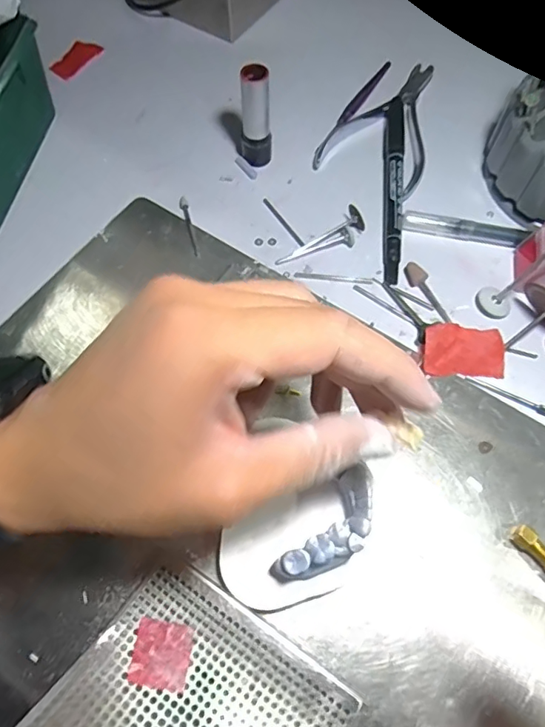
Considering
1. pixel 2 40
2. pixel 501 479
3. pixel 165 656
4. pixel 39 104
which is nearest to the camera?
pixel 165 656

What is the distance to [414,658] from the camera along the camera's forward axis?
0.706ft

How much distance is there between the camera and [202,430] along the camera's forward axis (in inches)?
5.95

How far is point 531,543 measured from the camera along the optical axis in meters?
0.227

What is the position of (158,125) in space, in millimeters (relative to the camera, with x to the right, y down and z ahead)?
(-76, -159, 348)

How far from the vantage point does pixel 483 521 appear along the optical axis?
238 mm

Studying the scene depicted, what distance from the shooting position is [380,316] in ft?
0.941

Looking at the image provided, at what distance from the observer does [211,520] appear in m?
0.161

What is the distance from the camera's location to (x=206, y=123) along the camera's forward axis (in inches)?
13.75

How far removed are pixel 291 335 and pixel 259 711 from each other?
150 mm

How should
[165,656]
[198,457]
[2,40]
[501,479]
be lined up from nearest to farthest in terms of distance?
[198,457] → [165,656] → [501,479] → [2,40]

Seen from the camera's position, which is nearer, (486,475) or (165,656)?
(165,656)

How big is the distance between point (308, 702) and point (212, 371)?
0.147 m

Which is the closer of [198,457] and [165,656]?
[198,457]

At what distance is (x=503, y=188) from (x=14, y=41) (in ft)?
0.944

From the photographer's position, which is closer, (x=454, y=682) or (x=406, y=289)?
(x=454, y=682)

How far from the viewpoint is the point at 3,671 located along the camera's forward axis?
0.223m

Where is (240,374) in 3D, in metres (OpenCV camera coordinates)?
(-0.009, 0.003, 0.147)

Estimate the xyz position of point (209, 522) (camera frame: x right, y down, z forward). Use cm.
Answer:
(-1.9, 4.9, 16.1)

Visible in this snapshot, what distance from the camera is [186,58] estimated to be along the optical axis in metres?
0.373

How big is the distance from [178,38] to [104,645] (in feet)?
1.295

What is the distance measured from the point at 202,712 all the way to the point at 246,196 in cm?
26.7

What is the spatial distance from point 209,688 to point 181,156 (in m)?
0.295
